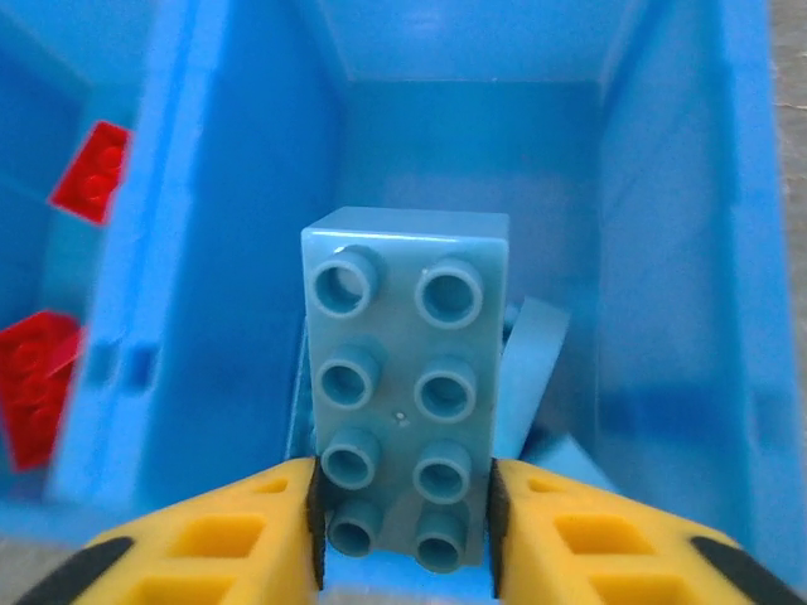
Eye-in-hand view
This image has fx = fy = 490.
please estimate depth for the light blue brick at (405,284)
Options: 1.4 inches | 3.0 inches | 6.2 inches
3.0 inches
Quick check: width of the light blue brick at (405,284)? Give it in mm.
30 millimeters.
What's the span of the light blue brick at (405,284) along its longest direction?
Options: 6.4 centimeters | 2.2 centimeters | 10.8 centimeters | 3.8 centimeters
6.4 centimeters
